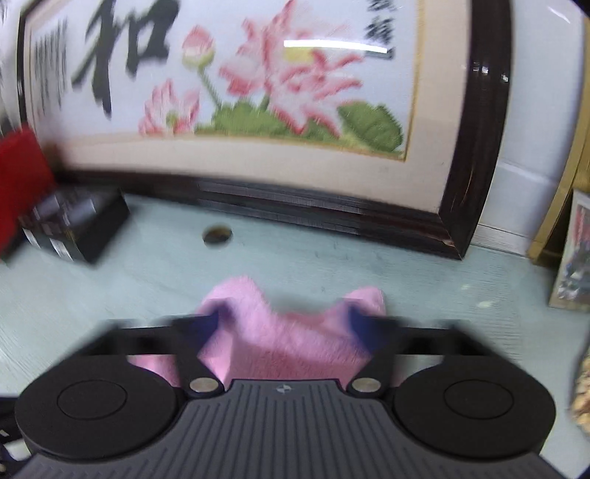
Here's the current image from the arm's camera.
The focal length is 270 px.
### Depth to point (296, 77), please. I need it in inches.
8.9

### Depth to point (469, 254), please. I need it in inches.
10.9

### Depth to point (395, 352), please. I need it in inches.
2.7

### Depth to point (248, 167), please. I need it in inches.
11.5

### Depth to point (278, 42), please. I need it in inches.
8.3

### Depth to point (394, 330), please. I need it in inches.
3.2

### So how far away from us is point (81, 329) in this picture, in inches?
8.6

